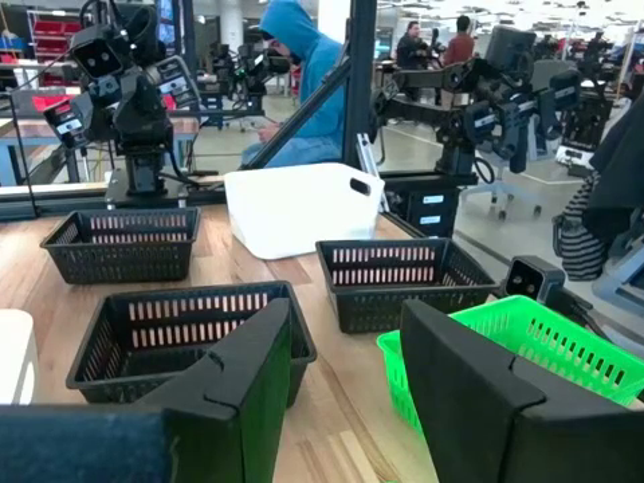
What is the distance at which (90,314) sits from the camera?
41.5 cm

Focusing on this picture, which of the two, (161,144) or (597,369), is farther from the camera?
(161,144)

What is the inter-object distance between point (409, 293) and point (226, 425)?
0.37 m

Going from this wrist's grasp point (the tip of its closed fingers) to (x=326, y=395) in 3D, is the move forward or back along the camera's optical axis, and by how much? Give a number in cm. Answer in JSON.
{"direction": "forward", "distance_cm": 22.4}

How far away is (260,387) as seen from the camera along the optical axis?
0.225 ft

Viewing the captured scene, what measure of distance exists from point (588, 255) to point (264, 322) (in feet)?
5.32

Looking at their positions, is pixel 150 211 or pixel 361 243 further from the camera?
pixel 150 211

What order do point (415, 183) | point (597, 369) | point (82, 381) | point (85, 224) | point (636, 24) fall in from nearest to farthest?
point (82, 381)
point (597, 369)
point (85, 224)
point (415, 183)
point (636, 24)

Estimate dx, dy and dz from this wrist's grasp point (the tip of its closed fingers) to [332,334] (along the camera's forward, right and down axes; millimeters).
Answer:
(297, 1, 67)

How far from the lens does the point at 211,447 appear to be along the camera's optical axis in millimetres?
45

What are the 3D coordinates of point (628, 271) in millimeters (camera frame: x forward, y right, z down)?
(1353, 952, 94)

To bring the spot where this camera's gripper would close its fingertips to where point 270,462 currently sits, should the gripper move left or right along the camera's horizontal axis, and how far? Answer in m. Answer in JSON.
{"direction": "left", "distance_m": 0.018}

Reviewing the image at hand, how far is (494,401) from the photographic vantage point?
65mm

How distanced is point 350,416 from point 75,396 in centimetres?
20.5

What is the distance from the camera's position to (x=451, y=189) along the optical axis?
0.95 meters

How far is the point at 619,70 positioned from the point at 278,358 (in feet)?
12.00

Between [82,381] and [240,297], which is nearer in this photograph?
[82,381]

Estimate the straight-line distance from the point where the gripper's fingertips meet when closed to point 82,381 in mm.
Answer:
242

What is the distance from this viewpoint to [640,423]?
0.133 ft

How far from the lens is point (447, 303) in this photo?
42.4 centimetres

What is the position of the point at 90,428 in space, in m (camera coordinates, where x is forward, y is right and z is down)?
(0.034, -0.018, 0.015)

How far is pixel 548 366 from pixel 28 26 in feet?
11.67

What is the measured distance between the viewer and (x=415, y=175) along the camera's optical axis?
3.102ft

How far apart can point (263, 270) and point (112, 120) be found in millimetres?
269

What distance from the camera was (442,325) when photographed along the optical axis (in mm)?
89

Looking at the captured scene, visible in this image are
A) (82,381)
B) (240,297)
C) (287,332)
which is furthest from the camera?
(240,297)

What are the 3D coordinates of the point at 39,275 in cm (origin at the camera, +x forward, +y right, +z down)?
(49.9, -33.1, 4.0)
